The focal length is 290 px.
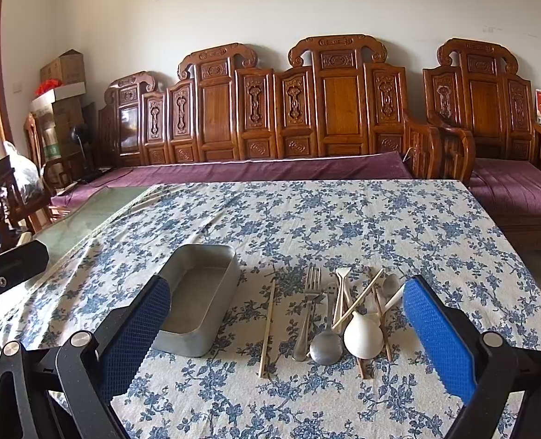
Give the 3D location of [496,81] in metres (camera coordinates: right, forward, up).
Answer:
(1.202, 1.037, 0.719)

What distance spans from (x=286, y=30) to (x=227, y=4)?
41.1cm

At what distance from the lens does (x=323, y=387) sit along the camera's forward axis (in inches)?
11.84

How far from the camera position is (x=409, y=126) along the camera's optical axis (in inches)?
44.33

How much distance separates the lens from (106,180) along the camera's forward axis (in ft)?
5.319

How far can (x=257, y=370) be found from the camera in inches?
13.28

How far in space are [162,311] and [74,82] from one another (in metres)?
2.438

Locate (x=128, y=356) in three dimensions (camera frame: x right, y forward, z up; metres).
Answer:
(-0.049, 0.081, -0.047)

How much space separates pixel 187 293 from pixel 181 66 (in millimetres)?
1543

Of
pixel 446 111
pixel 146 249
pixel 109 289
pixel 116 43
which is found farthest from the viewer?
pixel 116 43

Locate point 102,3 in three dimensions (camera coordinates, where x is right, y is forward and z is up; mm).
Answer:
(-1348, 1440, 1629)

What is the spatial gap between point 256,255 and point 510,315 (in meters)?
0.479

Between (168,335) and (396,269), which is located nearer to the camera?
(168,335)

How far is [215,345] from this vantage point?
38.1 centimetres

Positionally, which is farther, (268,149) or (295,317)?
(268,149)

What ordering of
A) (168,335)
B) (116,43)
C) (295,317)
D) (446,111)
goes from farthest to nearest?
(116,43)
(446,111)
(295,317)
(168,335)

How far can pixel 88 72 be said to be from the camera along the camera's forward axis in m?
1.738

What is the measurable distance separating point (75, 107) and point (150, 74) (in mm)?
706

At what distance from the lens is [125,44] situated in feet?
5.143

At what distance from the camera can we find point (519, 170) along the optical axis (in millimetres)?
955

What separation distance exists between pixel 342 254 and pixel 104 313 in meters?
0.468

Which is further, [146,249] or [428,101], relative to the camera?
[428,101]

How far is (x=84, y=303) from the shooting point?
0.469 m
